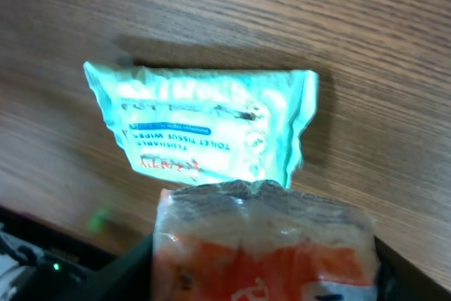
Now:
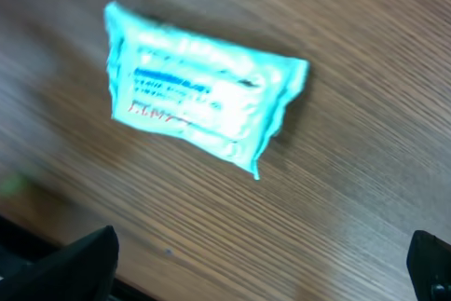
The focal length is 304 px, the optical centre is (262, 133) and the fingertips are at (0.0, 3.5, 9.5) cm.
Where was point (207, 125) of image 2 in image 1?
[219, 169]
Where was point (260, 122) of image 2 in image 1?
[275, 157]
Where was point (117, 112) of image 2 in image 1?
[134, 166]
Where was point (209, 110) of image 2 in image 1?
[216, 153]
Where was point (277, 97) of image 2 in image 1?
[288, 123]
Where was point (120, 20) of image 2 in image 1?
[98, 78]
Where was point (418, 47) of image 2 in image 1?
out of view
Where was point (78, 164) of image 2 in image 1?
[133, 205]
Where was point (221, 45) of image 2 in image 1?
[205, 78]
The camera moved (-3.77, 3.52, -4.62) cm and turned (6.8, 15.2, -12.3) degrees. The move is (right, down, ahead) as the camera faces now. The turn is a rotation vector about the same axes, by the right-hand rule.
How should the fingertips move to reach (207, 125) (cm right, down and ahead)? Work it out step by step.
In image 1: (219, 169)
Lens distortion: small
With the camera's turn undone = (219, 169) rotated by (-6.8, -15.2, 12.3) degrees = (118, 190)
Disparity in x = 118 - 207 = -89 px
Pixels from centre = 118 - 262 = -144 px
Depth = (focal length * move right - pixels from centre * move ahead) / disparity = (304 * (-3.77) - (-144) * (-4.62)) / (-89) = (-1146.08 - 665.28) / (-89) = -1811.36 / (-89) = 20.4 cm
Right of the camera = (x - centre x) * depth / focal length = (207 - 262) * 20.4 / 304 = -3.7 cm
Down from the camera = (y - centre y) * depth / focal length = (125 - 133) * 20.4 / 304 = -0.5 cm
Offset = (right, down, depth) - fingertips = (-3.7, -0.5, 20.4) - (0.0, 3.5, 9.5) = (-3.7, -4.0, 10.9) cm
Between the fingers? no
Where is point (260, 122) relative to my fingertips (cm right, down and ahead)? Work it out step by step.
In image 1: (275, 157)
Lens distortion: small
With the camera's turn undone = (275, 157) rotated by (-6.8, -15.2, 12.3) degrees = (184, 188)
Disparity in x = 184 - 260 = -76 px
Pixels from centre = 184 - 262 = -78 px
Depth = (focal length * move right - pixels from centre * move ahead) / disparity = (304 * (-3.77) - (-78) * (-4.62)) / (-76) = (-1146.08 - 360.36) / (-76) = -1506.44 / (-76) = 19.8 cm
Right of the camera = (x - centre x) * depth / focal length = (260 - 262) * 19.8 / 304 = -0.1 cm
Down from the camera = (y - centre y) * depth / focal length = (122 - 133) * 19.8 / 304 = -0.7 cm
Offset = (right, down, depth) - fingertips = (-0.1, -0.7, 19.8) - (0.0, 3.5, 9.5) = (-0.1, -4.2, 10.3) cm
Between the fingers? no
